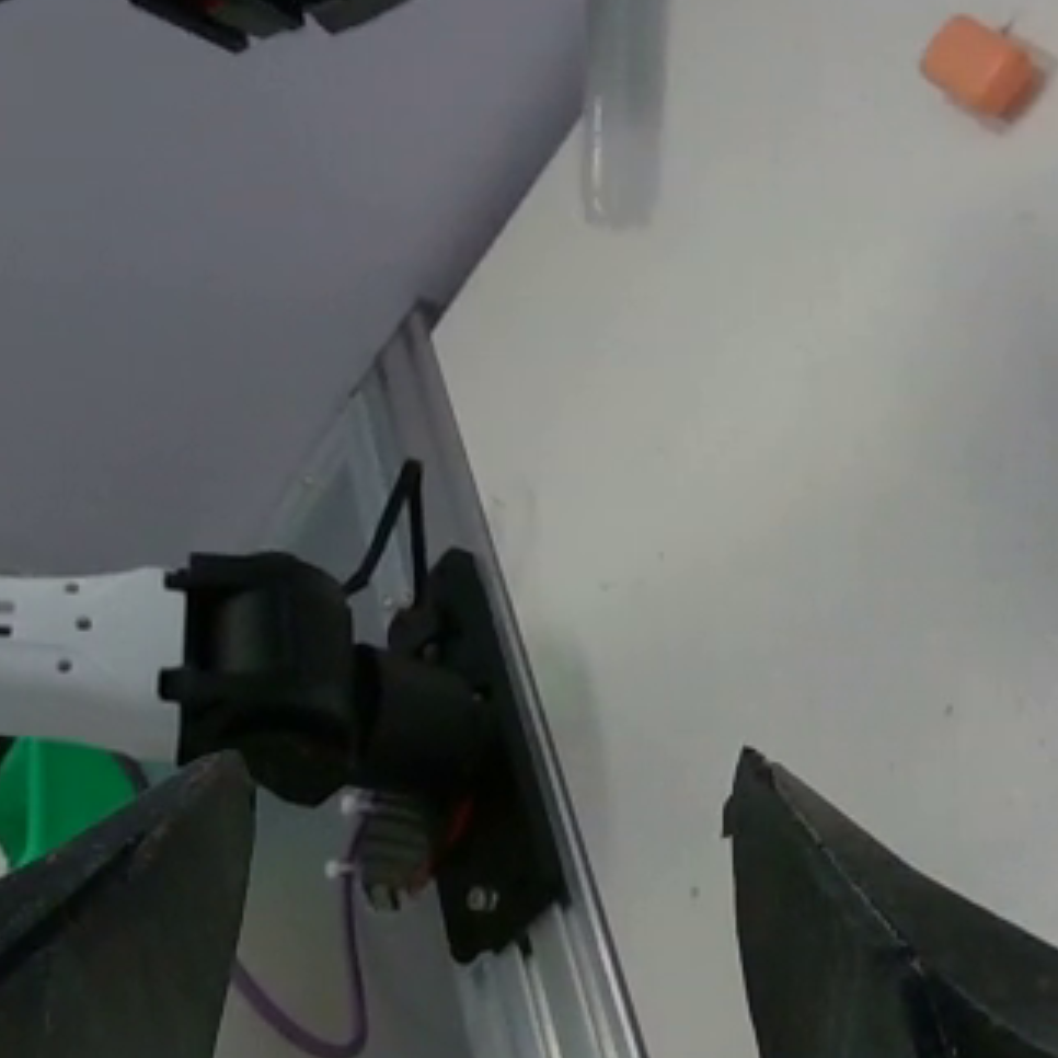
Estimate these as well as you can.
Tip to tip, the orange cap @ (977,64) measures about 4.0 centimeters.
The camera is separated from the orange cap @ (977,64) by 42.8 centimeters.
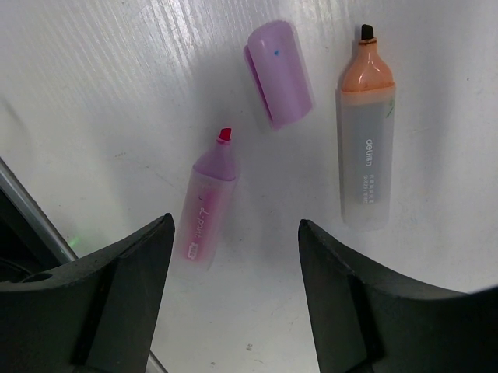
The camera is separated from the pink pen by 16.4 centimeters.
